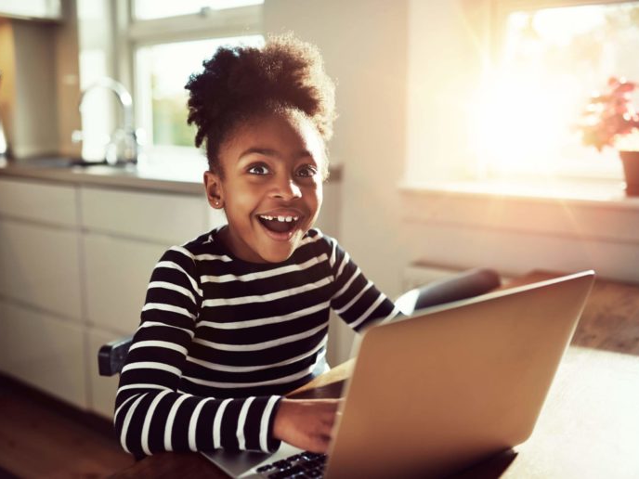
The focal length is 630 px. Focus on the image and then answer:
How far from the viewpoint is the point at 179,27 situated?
8.41 feet

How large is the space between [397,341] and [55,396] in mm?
2294

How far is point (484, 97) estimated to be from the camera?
1.95m

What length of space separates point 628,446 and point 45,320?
2190 mm

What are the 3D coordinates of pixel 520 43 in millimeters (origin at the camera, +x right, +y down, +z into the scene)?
(604, -590, 1898)

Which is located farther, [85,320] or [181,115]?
[181,115]

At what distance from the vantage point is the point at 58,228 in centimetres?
225

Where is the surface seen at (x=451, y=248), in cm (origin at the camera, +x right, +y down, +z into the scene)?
(37, 2, 175)

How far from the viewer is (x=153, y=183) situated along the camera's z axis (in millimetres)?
1886

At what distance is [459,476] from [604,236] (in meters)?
1.09

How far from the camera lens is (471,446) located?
0.57 m

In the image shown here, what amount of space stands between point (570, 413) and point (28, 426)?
2.14 metres

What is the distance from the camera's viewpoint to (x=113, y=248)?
207cm

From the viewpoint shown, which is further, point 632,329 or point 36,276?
point 36,276

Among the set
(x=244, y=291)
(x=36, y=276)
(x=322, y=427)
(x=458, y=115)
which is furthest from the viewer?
(x=36, y=276)

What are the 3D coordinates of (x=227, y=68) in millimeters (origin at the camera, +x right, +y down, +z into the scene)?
(-136, -252, 932)

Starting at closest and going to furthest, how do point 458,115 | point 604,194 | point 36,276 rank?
point 604,194 < point 458,115 < point 36,276

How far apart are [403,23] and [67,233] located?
134 cm

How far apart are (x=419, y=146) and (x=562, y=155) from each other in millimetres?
434

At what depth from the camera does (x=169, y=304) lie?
2.61ft

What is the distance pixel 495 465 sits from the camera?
602 millimetres

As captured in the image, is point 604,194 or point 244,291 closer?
point 244,291

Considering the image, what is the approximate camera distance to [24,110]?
9.22ft
